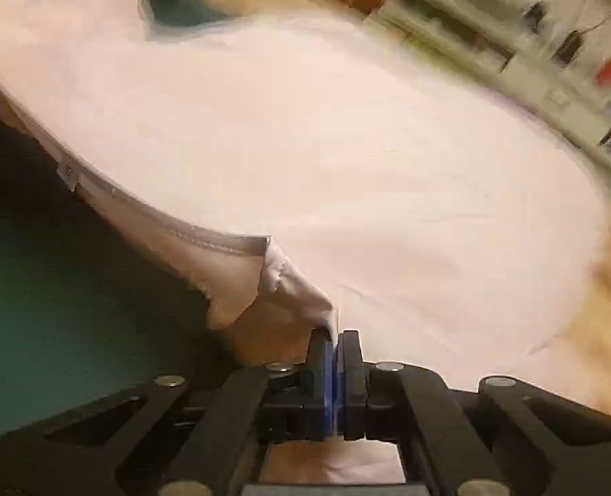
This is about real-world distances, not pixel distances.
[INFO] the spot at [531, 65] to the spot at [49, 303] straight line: 186.2 centimetres
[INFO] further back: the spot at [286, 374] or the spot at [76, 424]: the spot at [286, 374]
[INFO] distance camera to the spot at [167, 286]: 28.0 centimetres
